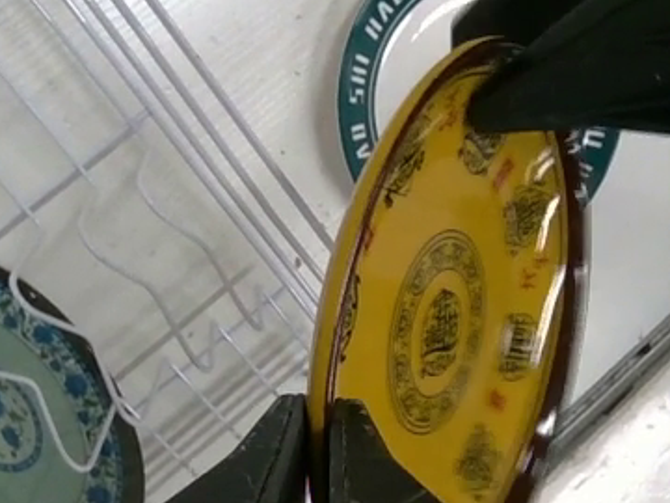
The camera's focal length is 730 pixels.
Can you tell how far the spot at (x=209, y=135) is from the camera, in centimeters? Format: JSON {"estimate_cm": 37.7}
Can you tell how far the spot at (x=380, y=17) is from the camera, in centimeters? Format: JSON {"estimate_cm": 38.5}
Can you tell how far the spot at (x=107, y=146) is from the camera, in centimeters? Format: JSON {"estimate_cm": 36.1}
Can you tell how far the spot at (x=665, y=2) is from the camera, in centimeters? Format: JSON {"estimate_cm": 15.1}
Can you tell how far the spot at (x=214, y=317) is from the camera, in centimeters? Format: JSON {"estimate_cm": 39.4}
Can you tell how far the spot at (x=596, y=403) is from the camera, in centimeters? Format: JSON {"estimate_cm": 49.5}
